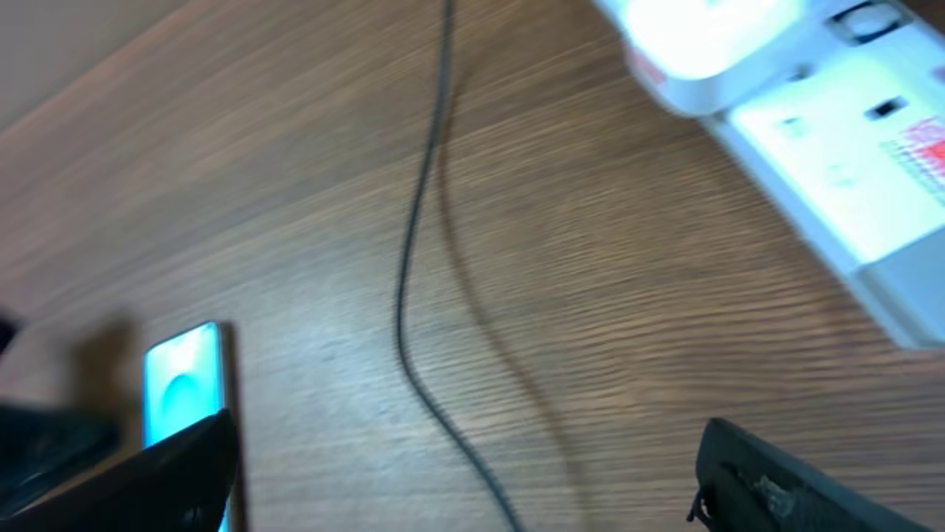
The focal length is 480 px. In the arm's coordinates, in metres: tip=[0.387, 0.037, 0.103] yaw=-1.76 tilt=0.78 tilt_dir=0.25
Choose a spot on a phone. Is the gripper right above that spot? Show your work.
Phone: at (185, 362)
Where the gripper would land: (577, 417)
Offset right in the image ≈ -0.237 m
Offset up in the image ≈ 0.025 m
Image right, in the arm's axes = (cos(yaw), sin(yaw)) = (cos(-1.76), sin(-1.76)) = (-0.188, -0.982)
Image up, in the arm's axes = (-sin(yaw), cos(yaw)) = (0.982, -0.188)
Move = offset right × image right + offset up × image up = -0.237 × (-0.188, -0.982) + 0.025 × (0.982, -0.188) = (0.069, 0.228) m
New position = tip + move = (0.387, 0.037) + (0.069, 0.228) = (0.456, 0.265) m
Length of the move = √(0.069² + 0.228²) = 0.238 m
Lined up (within 0.02 m)? 0.238 ≥ 0.02, so no
